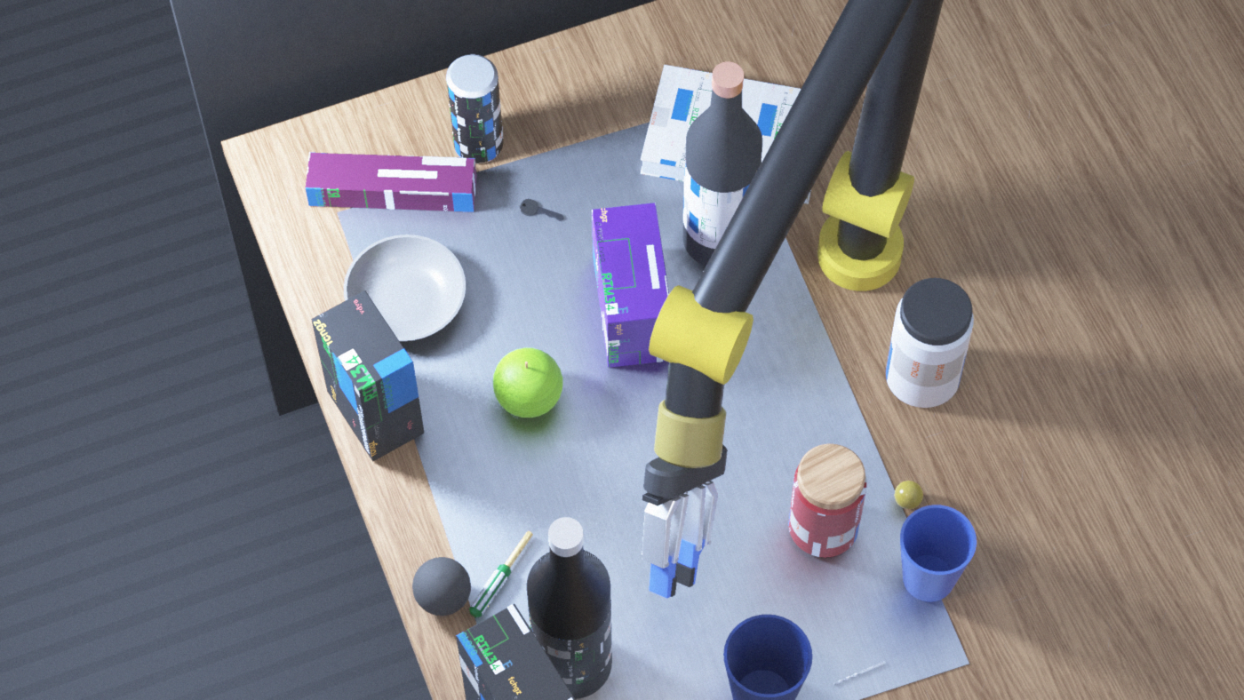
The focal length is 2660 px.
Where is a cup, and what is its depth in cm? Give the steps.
Position in the image: (935, 551)
Endpoints: (938, 505), (938, 600)
Apparent span = 600 - 505 = 95 px
Physical span ≈ 9.2 cm
Depth = focal length × physical span / apparent span = 2660 × 9.2 / 95 = 257.6 cm
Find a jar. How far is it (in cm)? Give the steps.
Position in the image: (929, 342)
Endpoints: (892, 335), (967, 350)
Apparent span = √((967 - 892)² + (350 - 335)²) = 76 px
Physical span ≈ 7.4 cm
Depth = focal length × physical span / apparent span = 2660 × 7.4 / 76 = 259.0 cm
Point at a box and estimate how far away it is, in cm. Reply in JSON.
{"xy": [369, 375], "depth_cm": 253.1}
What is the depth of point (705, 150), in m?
2.59
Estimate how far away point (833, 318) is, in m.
2.74
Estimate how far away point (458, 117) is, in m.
2.75
